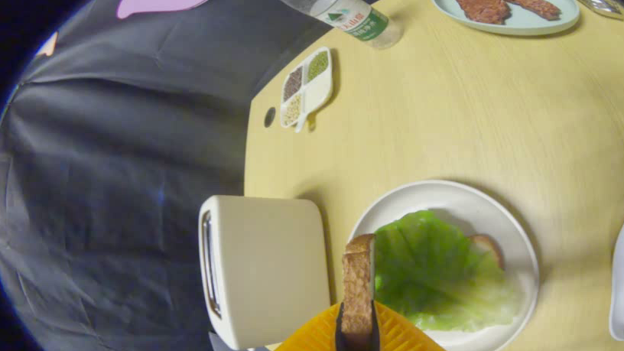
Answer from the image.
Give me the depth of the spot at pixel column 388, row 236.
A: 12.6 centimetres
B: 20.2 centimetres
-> B
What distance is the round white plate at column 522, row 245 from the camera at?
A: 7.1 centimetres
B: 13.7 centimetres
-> B
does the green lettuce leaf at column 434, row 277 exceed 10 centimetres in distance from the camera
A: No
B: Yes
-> B
